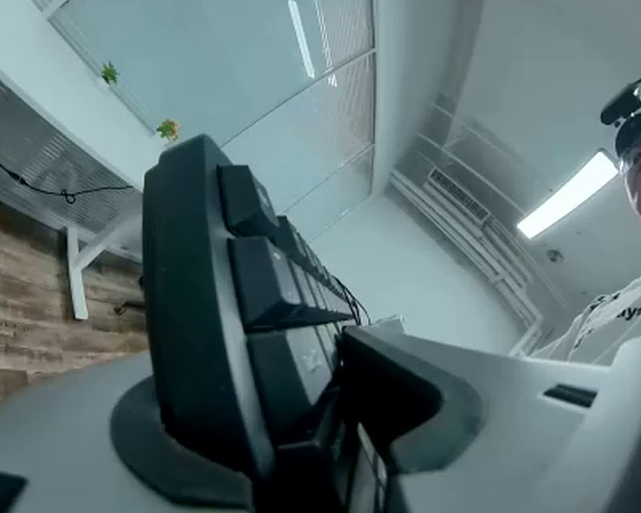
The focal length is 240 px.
<question>Is the surface at (468, 342) or the surface at (278, 71) the nearer one?</question>
<answer>The surface at (278, 71)</answer>
<question>Need to know the nearer one: the surface at (481, 231) or the surface at (237, 71).</question>
<answer>The surface at (237, 71)</answer>
<question>What is the Euclidean distance between the surface at (247, 212) and the surface at (430, 129)? (Unit: cm) Write numbers in words.</question>
<answer>Three hundred forty-five centimetres</answer>
<question>In this picture, how far from the camera is the surface at (119, 103)? (Unit: cm) Write numbers in words.</question>
<answer>Sixty-eight centimetres</answer>
<question>What is the direct line distance between the surface at (119, 103) and the surface at (481, 231)? (Unit: cm) Write numbers in words.</question>
<answer>Three hundred fifty-five centimetres</answer>
